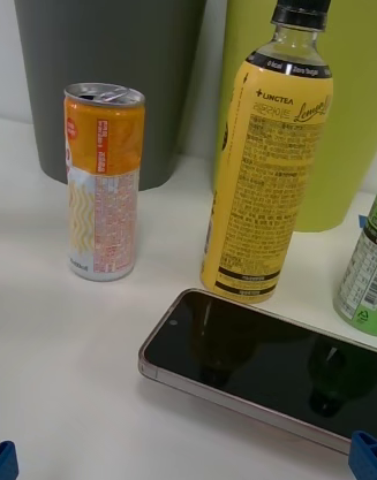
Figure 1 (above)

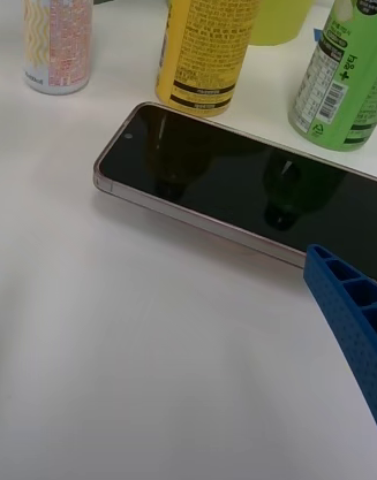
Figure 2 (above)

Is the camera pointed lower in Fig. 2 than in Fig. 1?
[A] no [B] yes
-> [B]
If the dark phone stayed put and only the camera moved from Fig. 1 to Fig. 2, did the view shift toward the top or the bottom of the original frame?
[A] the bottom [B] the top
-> [A]
